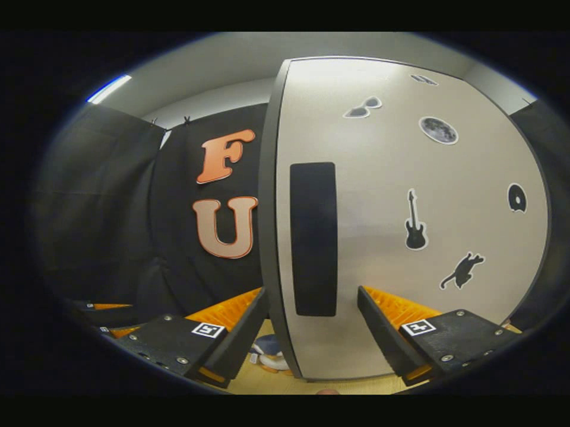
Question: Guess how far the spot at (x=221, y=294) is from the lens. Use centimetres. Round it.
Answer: 38 centimetres

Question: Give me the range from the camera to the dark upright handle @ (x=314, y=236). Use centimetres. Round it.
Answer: 14 centimetres

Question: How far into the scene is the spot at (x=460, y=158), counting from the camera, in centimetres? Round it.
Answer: 11 centimetres

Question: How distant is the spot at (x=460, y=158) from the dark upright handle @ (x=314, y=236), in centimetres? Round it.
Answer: 16 centimetres

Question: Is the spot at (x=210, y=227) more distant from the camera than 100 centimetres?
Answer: no

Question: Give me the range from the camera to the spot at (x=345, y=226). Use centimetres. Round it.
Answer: 13 centimetres

